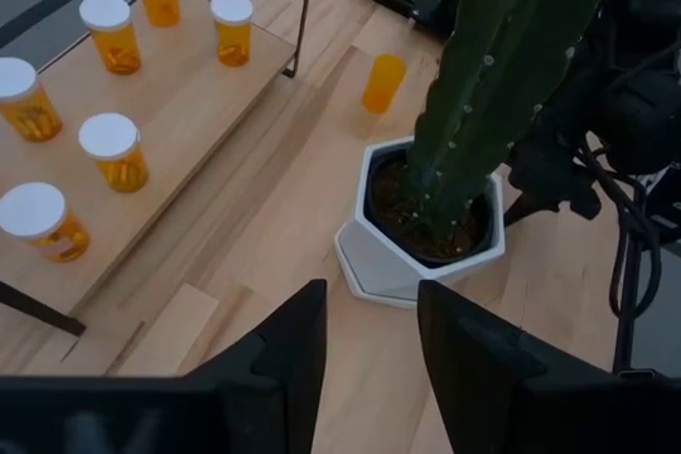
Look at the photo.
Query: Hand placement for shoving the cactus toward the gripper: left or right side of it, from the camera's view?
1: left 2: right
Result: 2: right
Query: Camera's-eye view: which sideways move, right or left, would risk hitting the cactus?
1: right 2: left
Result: 1: right
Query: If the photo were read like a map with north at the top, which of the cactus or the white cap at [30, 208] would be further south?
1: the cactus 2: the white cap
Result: 2: the white cap
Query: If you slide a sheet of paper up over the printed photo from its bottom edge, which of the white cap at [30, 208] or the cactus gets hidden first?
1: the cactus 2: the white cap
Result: 2: the white cap
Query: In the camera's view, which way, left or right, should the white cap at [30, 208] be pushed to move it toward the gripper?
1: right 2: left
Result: 1: right
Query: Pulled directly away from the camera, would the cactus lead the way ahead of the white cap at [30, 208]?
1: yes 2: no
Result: 2: no
